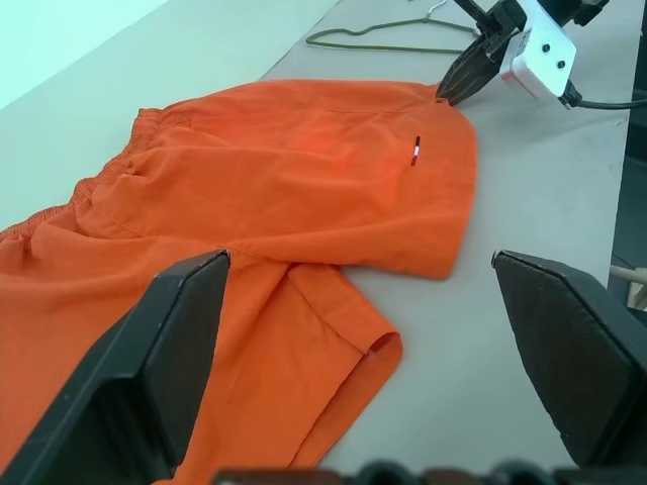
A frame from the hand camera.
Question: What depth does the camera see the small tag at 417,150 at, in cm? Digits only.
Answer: 32.2

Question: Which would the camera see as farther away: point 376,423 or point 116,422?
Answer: point 376,423

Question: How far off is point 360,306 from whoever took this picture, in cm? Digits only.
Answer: 23.8

